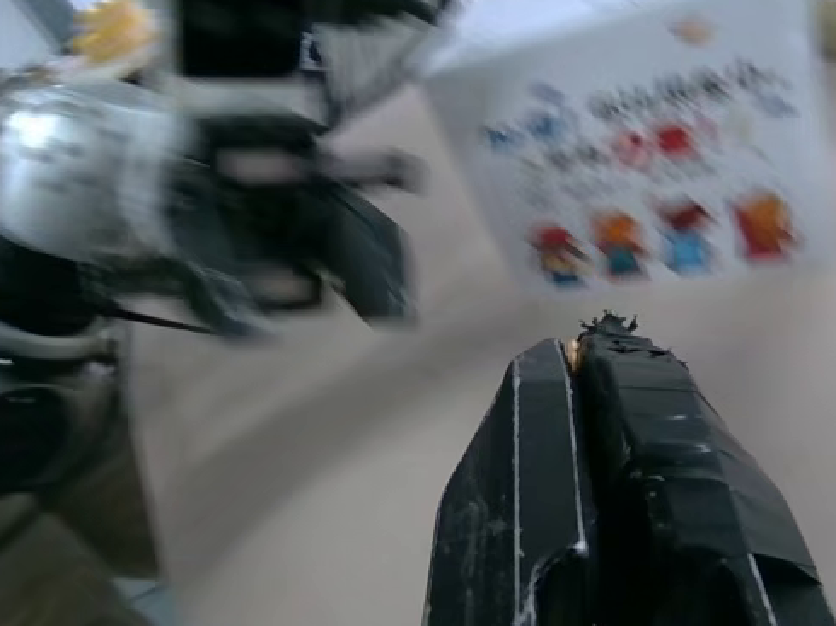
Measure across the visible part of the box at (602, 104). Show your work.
Real size ≈ 15.8 cm
Opposite edges: (444, 129), (822, 71)
Size in the image = √((822 − 444)² + (129 − 71)²) = 382 px
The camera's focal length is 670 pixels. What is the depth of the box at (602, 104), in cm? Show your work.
Depth = focal length × real size ÷ size in the image = 670 × 15.8 ÷ 382 = 27.7 cm
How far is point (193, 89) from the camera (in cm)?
19.7
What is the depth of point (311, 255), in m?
0.210
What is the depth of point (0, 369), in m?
0.302
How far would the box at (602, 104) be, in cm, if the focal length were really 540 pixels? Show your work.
Depth = focal length × real size ÷ size in the image = 540 × 15.8 ÷ 382 = 22.3 cm
